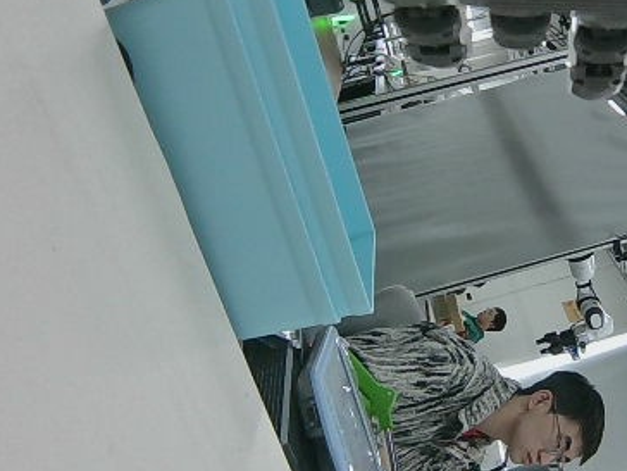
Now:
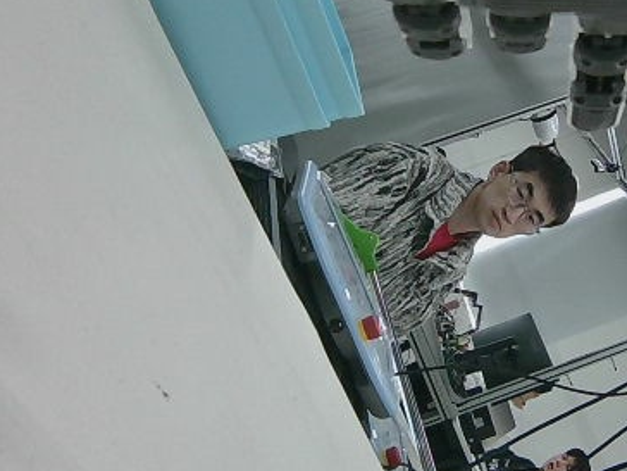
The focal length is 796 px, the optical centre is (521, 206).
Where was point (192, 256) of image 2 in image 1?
[186, 470]
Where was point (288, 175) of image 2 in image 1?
[307, 343]
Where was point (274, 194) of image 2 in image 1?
[291, 364]
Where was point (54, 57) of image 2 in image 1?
[77, 302]
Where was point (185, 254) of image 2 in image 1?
[179, 470]
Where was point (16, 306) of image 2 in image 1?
out of view
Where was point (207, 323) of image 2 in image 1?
out of view
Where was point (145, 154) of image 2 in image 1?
[154, 373]
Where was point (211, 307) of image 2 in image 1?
out of view
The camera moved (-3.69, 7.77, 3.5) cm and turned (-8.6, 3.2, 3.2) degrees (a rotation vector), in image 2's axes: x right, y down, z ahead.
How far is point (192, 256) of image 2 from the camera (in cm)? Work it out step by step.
Match in image 1: (186, 470)
Lens distortion: small
With the camera's turn undone = (186, 470) rotated by (8.6, -3.2, -3.2) degrees = (159, 366)
Shift in y = 366 − 256 = 110 px
Pixels from centre = 366 − 206 = 160 px
Depth = (focal length × move down − pixels from centre × move ahead) ÷ shift = (796 × 7.77 − 160 × 3.5) ÷ 110 = (6184.92 − 560) ÷ 110 = 5624.92 ÷ 110 = 51.1 cm
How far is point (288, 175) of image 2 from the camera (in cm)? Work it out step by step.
Match in image 1: (307, 343)
Lens distortion: small
With the camera's turn undone = (307, 343) rotated by (8.6, -3.2, -3.2) degrees = (267, 236)
Shift in y = 236 − 175 = 61 px
Pixels from centre = 236 − 206 = 30 px
Depth = (focal length × move down − pixels from centre × move ahead) ÷ shift = (796 × 7.77 − 30 × 3.5) ÷ 61 = (6184.92 − 105) ÷ 61 = 6079.92 ÷ 61 = 99.7 cm
